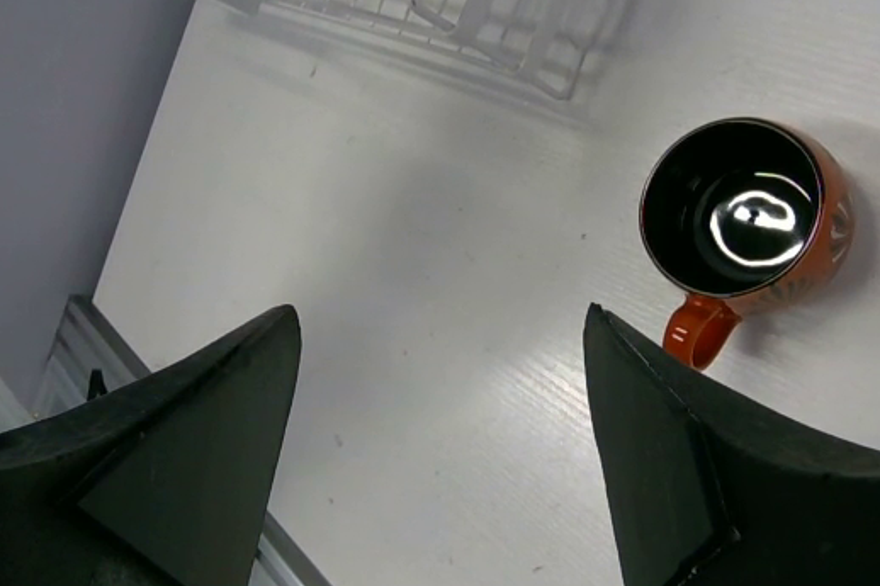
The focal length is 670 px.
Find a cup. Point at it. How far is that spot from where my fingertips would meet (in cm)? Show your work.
Where the fingertips would meet: at (438, 323), depth: about 14.9 cm
Cup: at (748, 219), depth: about 29.7 cm
Forward = object depth - fingertip depth = 29.7 - 14.9 = 14.8 cm
Right of the fingertips: about 13.3 cm
Down from the fingertips: about -2.8 cm
Straight-line distance = sqrt(forward^2 + right^2 + down^2) = sqrt(14.8^2 + 13.3^2 + (-2.8)^2) = 20.1 cm
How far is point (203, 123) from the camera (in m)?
0.614
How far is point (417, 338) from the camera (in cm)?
42.6
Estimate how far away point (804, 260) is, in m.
0.245
